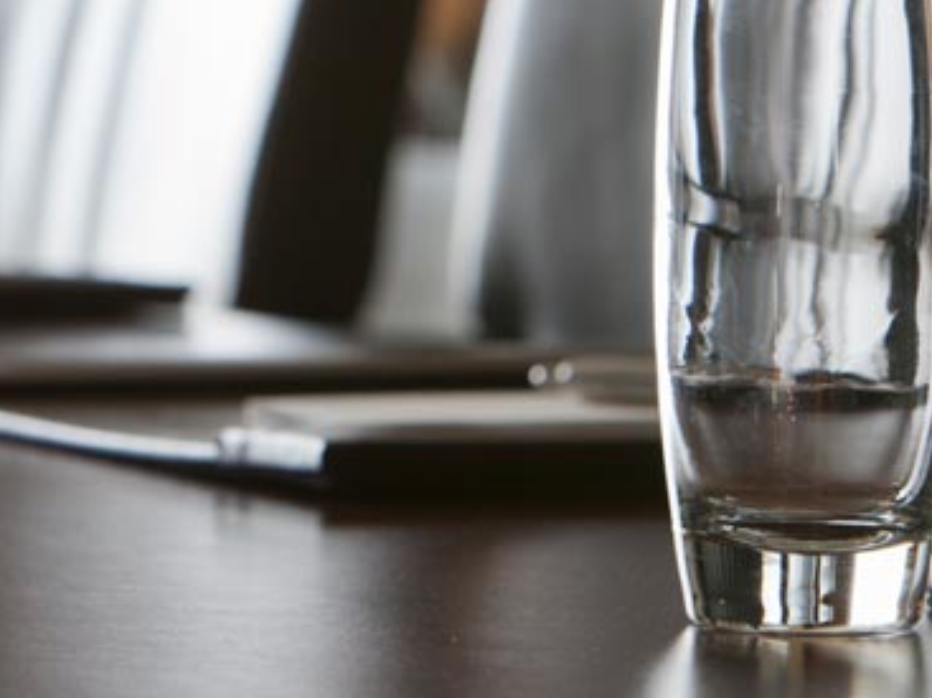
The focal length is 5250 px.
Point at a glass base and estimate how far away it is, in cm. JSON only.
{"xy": [803, 582], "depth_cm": 110.7}
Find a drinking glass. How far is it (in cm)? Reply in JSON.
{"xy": [806, 265], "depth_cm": 110.7}
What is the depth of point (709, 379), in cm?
111.0
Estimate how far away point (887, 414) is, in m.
1.10
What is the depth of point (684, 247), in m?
1.11
